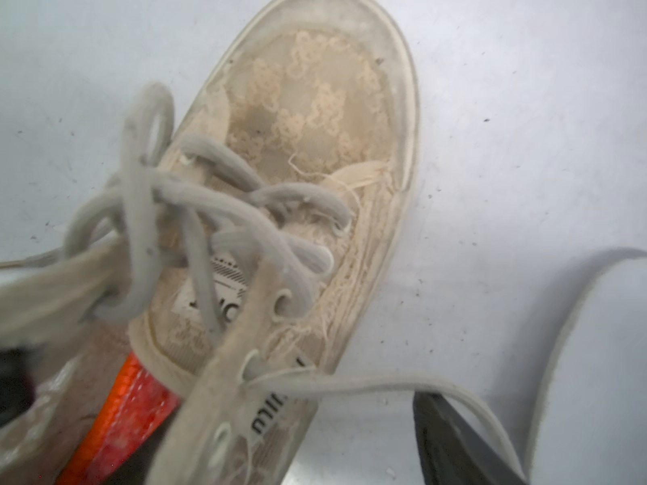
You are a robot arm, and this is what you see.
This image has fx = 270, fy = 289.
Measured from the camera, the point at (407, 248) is 13.9 cm away.
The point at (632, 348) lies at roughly 13.5 cm from the camera.
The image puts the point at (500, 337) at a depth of 13.6 cm.
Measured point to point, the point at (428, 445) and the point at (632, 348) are 12.4 cm apart.
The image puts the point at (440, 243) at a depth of 14.1 cm.
